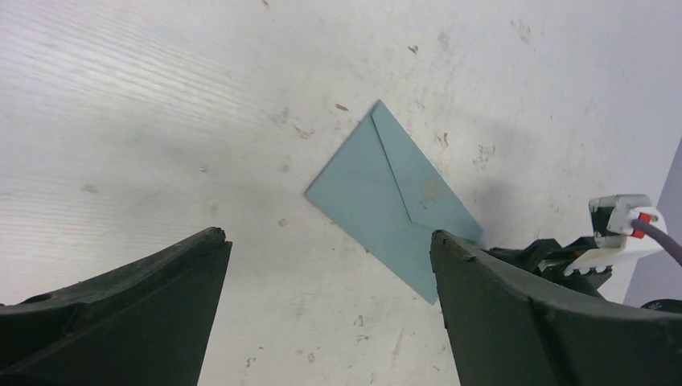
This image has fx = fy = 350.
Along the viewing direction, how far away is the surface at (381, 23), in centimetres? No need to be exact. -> 30 centimetres
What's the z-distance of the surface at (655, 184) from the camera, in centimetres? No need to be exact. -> 64 centimetres
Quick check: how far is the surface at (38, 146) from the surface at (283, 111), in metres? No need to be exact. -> 0.16 metres
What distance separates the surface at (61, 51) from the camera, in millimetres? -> 205 millimetres
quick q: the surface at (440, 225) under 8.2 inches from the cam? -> no
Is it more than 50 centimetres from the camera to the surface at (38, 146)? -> no
